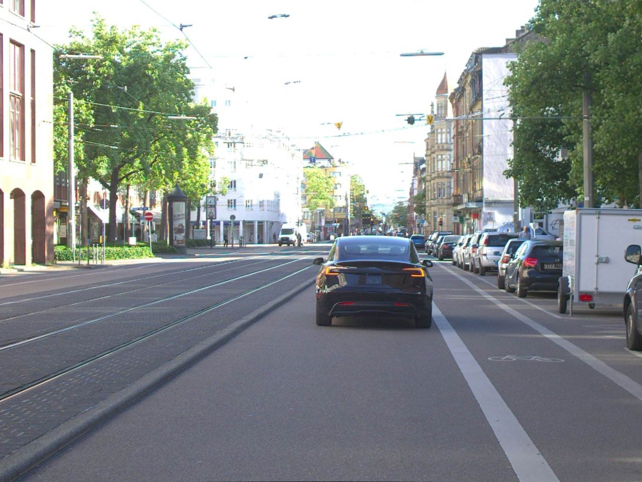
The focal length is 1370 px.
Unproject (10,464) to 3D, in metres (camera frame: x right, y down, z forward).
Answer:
(-1.93, 1.38, 8.53)

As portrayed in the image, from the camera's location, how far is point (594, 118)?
52.2m

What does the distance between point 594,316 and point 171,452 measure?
17.7 meters

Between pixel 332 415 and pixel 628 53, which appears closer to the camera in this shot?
pixel 332 415

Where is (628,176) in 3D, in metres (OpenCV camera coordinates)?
(11.40, -2.39, 51.03)

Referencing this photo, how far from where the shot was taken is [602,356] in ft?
58.9

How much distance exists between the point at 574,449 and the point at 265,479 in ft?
8.82

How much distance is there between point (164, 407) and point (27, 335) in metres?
8.27

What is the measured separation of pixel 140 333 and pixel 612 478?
12.5m

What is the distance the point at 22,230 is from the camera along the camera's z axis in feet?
203

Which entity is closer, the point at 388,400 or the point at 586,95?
the point at 388,400

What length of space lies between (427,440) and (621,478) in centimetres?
192

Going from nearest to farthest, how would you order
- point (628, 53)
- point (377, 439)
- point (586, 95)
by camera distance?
1. point (377, 439)
2. point (628, 53)
3. point (586, 95)

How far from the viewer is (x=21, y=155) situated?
61795 millimetres

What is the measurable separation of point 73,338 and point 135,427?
8758 millimetres

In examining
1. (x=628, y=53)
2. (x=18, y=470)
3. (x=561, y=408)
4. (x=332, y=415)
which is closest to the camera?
(x=18, y=470)

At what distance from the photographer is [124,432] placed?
1052 centimetres

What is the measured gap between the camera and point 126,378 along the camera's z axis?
1356cm

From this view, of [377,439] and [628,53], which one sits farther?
[628,53]

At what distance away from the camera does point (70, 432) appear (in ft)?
32.6

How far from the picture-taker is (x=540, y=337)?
836 inches

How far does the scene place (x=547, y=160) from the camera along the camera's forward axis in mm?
65523

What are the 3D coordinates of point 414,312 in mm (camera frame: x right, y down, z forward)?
(1407, 1074, 20720)
